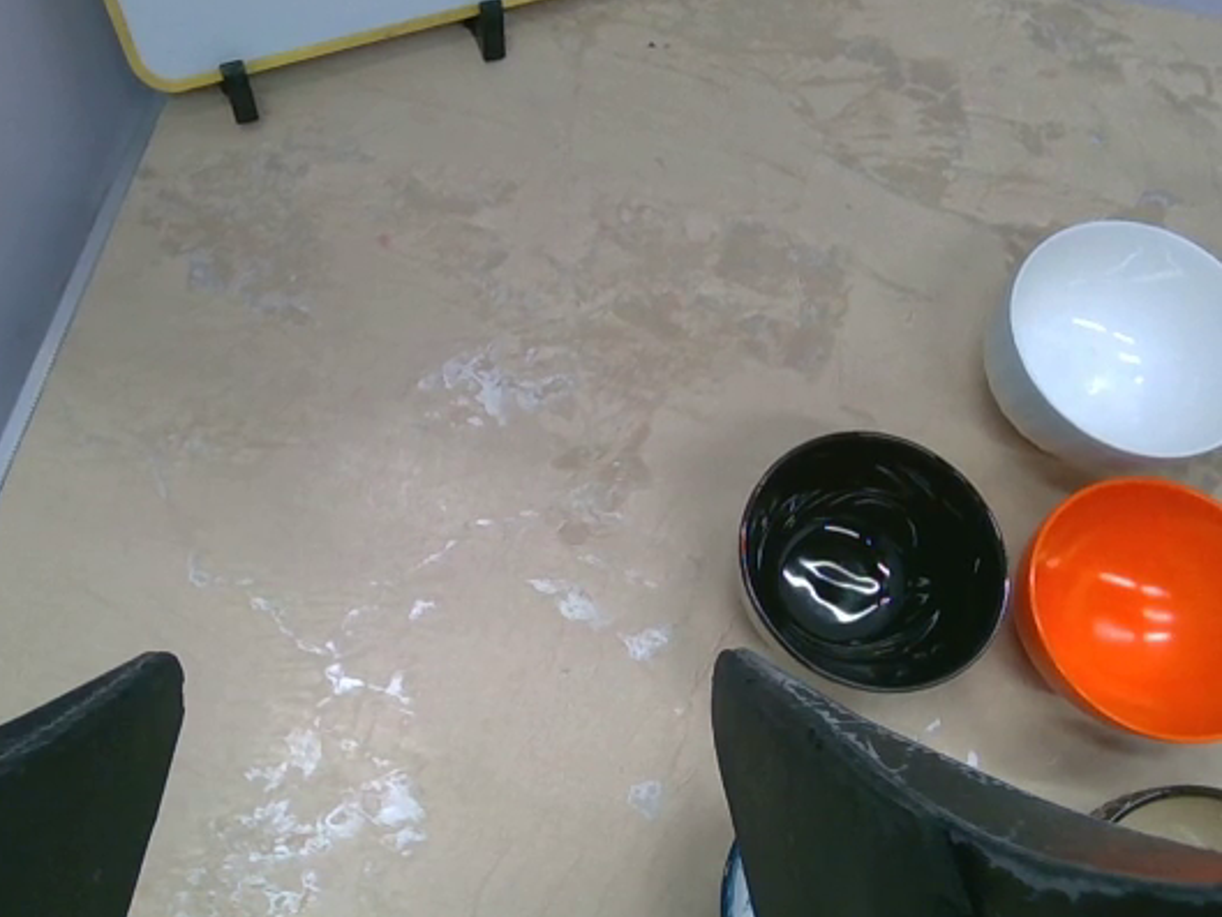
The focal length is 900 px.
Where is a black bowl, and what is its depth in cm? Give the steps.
Pixel: (869, 546)
Edge pixels: (740, 561), (1006, 561)
Size in the image = 1006 - 740 = 266 px
Actual size ~ 11.0 cm
Distance = focal length * actual size / size in the image = 900 * 11.0 / 266 = 37.2 cm
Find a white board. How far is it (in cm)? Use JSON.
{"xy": [188, 15], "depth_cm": 45.9}
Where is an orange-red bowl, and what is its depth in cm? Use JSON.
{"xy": [1121, 569], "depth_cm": 40.3}
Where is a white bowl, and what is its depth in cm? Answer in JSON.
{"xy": [1107, 338], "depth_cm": 43.6}
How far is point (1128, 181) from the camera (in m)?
0.50
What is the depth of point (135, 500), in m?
0.44
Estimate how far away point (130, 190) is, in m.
0.49
